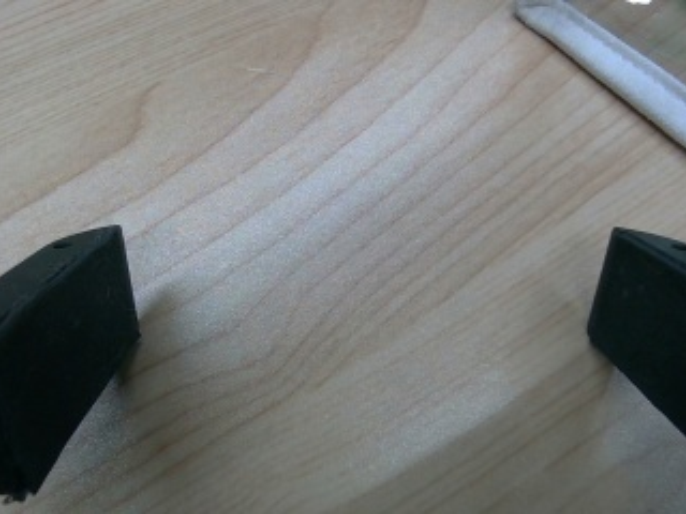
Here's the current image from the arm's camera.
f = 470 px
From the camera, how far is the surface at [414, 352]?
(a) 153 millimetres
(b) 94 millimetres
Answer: b
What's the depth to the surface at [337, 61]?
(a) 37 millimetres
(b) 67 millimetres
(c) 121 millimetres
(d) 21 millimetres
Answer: c
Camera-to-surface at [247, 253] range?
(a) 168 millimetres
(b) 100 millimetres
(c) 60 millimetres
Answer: b
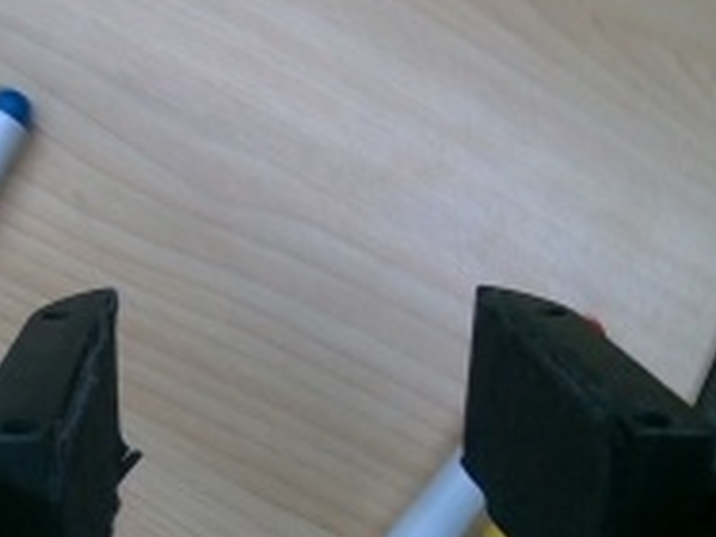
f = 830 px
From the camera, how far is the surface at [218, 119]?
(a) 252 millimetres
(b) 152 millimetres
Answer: a
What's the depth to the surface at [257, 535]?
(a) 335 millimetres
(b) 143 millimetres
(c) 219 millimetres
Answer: c
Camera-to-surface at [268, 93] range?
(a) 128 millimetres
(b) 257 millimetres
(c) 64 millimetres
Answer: b
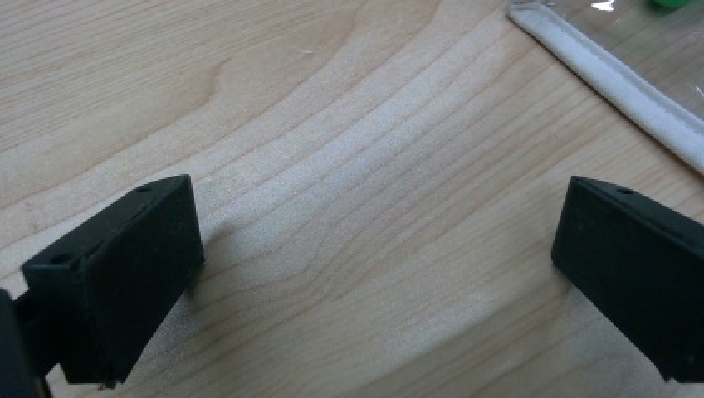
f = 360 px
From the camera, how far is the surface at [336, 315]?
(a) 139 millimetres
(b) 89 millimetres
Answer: b
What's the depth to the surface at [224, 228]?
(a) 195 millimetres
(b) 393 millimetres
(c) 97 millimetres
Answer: c
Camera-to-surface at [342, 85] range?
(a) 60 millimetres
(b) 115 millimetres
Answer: b
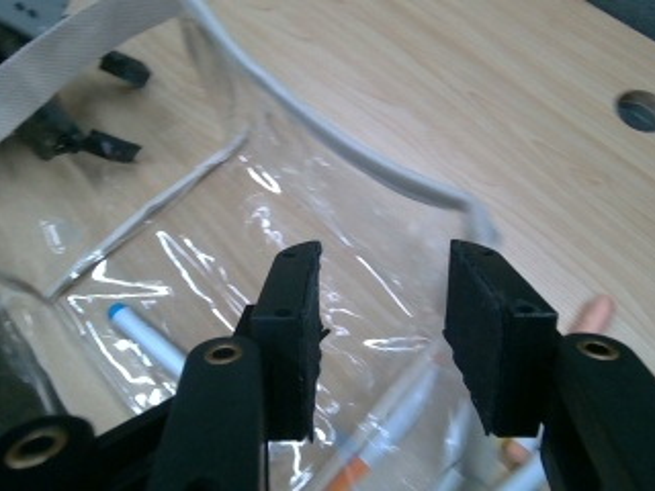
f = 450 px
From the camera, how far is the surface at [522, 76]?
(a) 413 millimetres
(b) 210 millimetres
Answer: a
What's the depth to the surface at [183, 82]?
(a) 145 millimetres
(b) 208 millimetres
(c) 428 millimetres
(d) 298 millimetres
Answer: c
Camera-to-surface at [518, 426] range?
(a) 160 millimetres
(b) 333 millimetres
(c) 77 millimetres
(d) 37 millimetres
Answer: c
